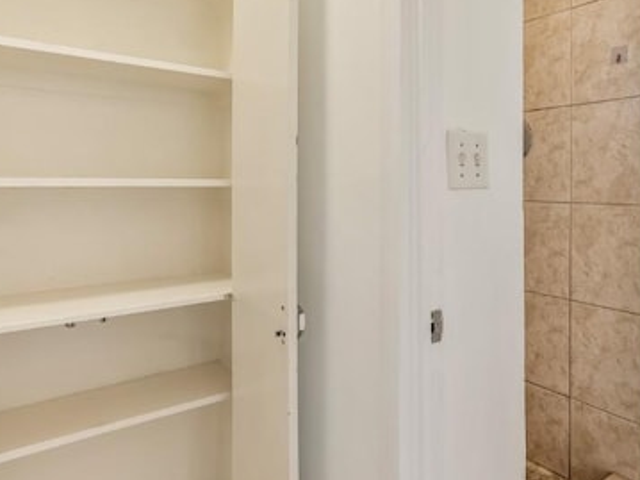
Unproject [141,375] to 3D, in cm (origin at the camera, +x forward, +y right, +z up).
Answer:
(152, -48, -37)

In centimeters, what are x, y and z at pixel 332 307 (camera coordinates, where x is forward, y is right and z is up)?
(106, 3, -14)

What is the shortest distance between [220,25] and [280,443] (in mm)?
1167

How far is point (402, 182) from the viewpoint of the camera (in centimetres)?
81

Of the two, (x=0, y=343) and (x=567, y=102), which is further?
(x=567, y=102)

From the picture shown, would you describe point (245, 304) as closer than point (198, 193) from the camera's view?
Yes

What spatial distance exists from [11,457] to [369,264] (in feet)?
2.81

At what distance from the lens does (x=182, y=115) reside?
1.51m

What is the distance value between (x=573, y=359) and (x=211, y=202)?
1357 mm

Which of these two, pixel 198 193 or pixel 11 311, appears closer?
pixel 11 311

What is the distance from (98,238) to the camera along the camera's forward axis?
1.44 metres

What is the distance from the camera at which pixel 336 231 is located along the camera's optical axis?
1.03 metres

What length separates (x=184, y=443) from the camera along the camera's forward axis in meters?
1.59

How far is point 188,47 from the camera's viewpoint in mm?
1490

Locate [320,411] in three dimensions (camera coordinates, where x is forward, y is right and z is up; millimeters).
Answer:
(1124, 11, -370)

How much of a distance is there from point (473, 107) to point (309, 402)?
0.74 m

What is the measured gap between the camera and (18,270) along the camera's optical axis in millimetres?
1361

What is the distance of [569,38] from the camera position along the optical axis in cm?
159

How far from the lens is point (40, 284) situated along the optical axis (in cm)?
139

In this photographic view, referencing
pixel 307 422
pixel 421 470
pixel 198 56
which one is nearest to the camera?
pixel 421 470

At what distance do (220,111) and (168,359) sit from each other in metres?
0.75

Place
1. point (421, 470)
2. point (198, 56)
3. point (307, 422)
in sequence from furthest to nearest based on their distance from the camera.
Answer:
point (198, 56) → point (307, 422) → point (421, 470)

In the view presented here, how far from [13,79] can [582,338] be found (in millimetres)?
1862
